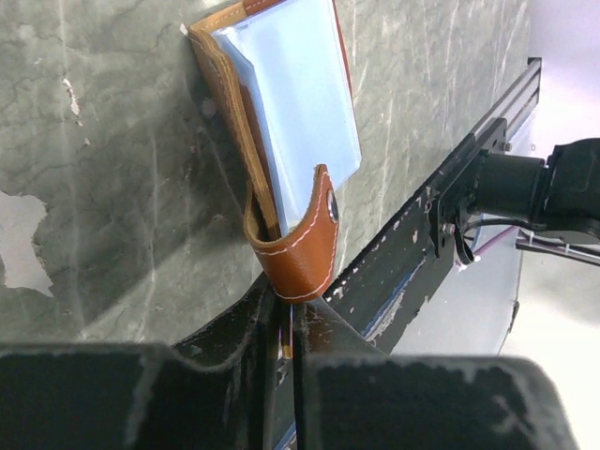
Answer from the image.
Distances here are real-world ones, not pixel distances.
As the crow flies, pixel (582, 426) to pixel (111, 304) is 119.6 centimeters.
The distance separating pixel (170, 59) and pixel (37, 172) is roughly 6.0 centimeters.
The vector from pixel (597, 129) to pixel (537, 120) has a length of 8.1 centimeters.
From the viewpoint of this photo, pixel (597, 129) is 58.3 centimeters away.
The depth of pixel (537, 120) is 62.7 centimeters.
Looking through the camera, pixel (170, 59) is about 14.6 centimeters away.
